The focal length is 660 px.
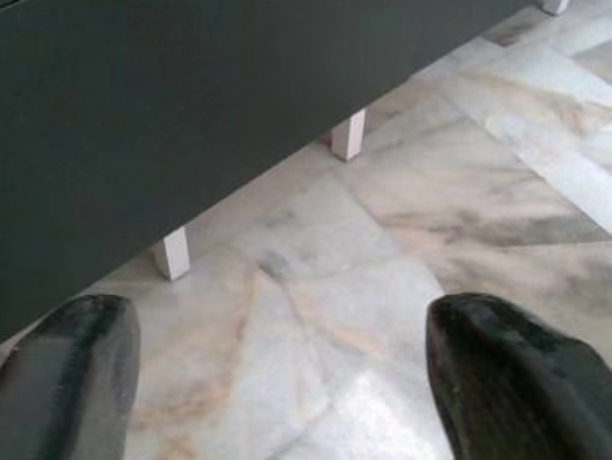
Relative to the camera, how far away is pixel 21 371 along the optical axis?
0.07 m

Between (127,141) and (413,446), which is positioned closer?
(127,141)

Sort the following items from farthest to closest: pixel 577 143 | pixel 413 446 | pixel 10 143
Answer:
pixel 577 143
pixel 413 446
pixel 10 143

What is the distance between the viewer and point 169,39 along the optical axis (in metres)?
0.58

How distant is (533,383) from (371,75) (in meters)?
0.84

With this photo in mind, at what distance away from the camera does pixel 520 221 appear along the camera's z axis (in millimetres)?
1106

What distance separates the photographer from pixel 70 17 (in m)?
0.50

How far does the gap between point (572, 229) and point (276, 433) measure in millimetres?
596

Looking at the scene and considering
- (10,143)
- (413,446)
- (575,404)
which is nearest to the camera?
(575,404)

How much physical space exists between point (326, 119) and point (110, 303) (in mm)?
783

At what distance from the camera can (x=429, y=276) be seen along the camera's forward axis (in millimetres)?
1010

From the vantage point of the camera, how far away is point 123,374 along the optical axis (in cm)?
8.6

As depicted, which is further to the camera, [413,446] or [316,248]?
[316,248]

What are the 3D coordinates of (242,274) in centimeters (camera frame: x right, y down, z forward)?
(-9.6, 6.6, 97.8)

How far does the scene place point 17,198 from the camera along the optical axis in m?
0.55

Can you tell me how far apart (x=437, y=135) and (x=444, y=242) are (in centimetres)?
25.8

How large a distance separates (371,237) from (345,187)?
0.12m

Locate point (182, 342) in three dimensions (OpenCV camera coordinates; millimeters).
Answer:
(-172, 155, 898)

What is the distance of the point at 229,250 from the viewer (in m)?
1.01

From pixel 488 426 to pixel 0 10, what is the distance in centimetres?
47.8

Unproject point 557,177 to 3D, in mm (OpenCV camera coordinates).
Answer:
(425, -88, 1183)

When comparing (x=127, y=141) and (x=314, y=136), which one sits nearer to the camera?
(x=127, y=141)

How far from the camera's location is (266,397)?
0.85 meters
